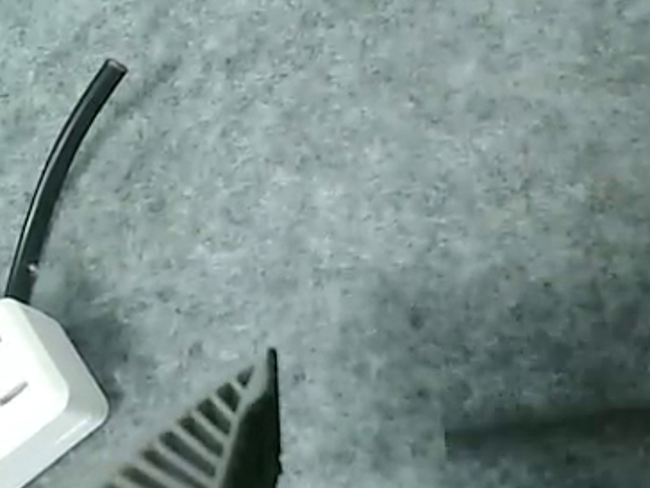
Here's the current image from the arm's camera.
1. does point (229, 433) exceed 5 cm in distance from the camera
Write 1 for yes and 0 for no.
1
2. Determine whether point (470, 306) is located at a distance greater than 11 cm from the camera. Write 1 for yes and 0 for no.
1
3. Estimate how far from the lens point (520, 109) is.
14.9 cm
